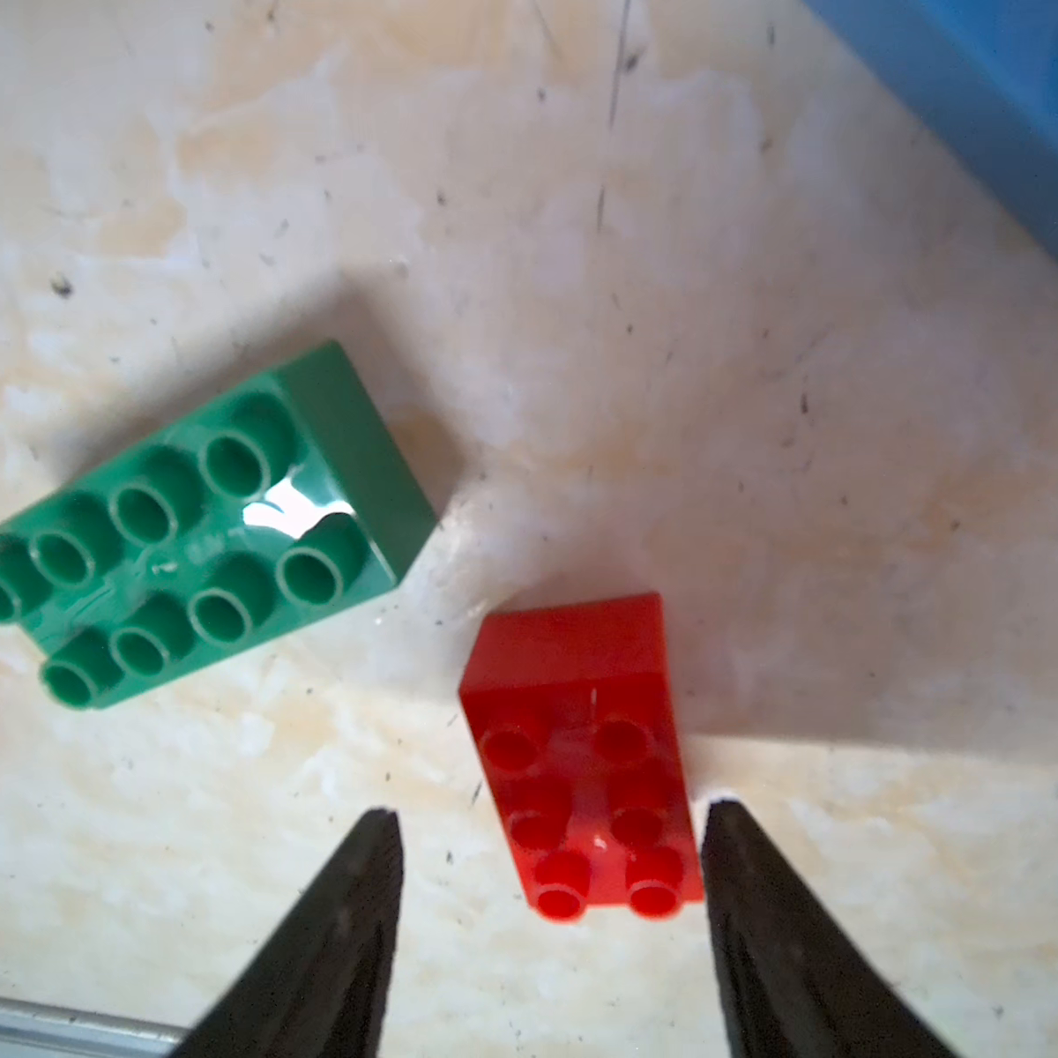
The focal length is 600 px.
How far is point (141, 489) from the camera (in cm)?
7.7
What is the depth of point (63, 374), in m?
0.10
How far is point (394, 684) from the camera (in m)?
0.12
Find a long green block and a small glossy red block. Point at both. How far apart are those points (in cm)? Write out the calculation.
Long green block: pixel (261, 516), depth ≈ 8.1 cm
Small glossy red block: pixel (567, 677), depth ≈ 8.6 cm
Gap across the image ≈ 4.7 cm
Depth gap = 8.6 - 8.1 = 0.5 cm
Distance = √(gap across the image² + depth gap²) = √(4.7² + 0.5²) = 4.7 cm
